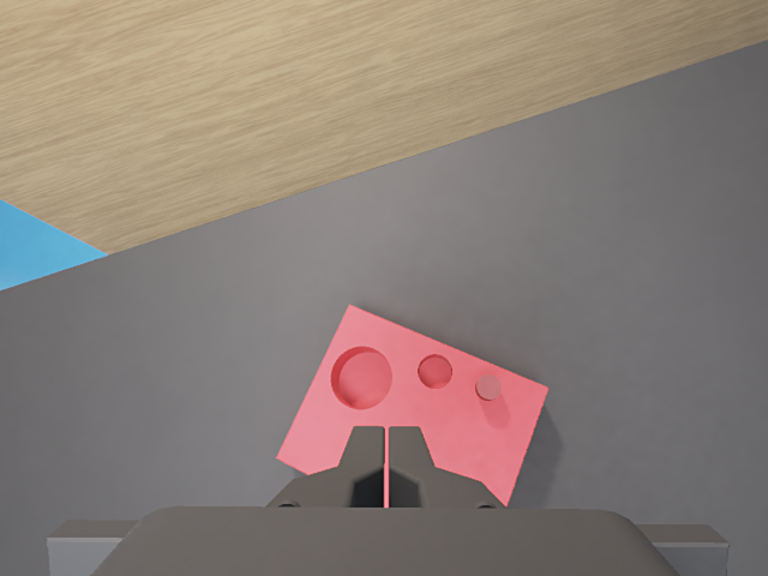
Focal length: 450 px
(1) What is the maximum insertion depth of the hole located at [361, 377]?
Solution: ~31 millimetres
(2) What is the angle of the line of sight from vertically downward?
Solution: ~18 degrees
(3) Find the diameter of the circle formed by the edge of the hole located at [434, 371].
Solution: ~26 millimetres
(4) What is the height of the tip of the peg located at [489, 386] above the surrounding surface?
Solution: ~17 millimetres
